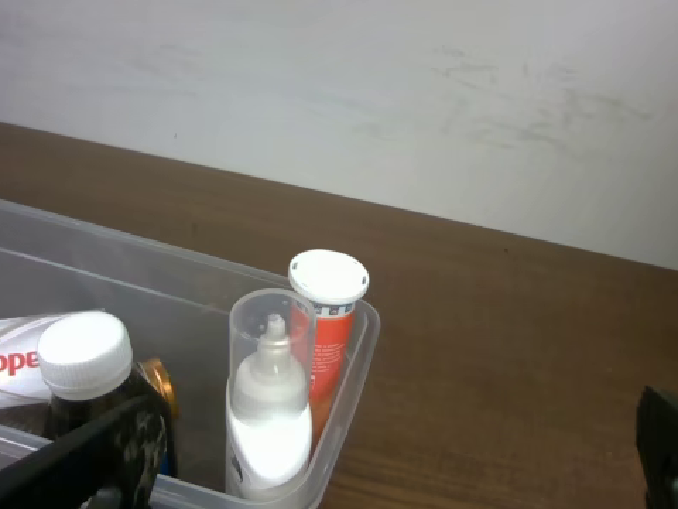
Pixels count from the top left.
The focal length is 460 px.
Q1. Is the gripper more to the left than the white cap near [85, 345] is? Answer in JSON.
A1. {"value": false}

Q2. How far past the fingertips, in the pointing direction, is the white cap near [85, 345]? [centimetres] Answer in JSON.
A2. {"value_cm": 7.0}

